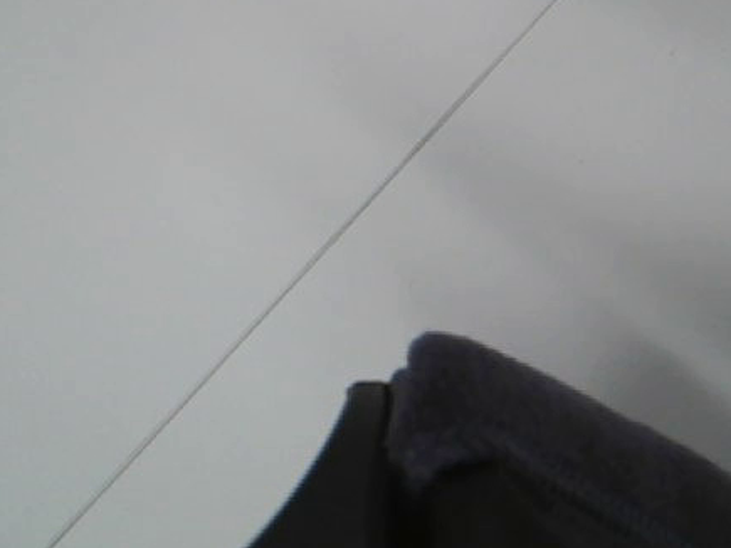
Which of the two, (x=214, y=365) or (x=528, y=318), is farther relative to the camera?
(x=214, y=365)

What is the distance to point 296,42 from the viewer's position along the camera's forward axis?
58.9 cm

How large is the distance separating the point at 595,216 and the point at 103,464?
34.1 centimetres

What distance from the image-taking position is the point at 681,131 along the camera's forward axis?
0.466 meters

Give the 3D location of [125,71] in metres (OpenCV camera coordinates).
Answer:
(-0.185, -0.157, 0.641)

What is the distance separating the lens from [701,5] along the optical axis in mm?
484

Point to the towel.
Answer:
(651,515)

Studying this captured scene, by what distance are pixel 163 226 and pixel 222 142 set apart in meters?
0.072

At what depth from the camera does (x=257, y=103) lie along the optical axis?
0.585m

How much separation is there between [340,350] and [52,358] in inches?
8.33

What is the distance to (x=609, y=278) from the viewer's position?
1.499 feet

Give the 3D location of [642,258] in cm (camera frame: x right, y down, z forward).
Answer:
(15.3, -0.9, 45.3)

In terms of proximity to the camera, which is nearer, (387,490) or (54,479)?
(387,490)

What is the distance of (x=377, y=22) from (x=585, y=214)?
0.682 ft

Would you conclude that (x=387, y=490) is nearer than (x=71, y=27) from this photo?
Yes

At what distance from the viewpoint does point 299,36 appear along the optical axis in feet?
1.936

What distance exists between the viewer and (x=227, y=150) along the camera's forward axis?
0.582 metres

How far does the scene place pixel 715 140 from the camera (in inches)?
18.01
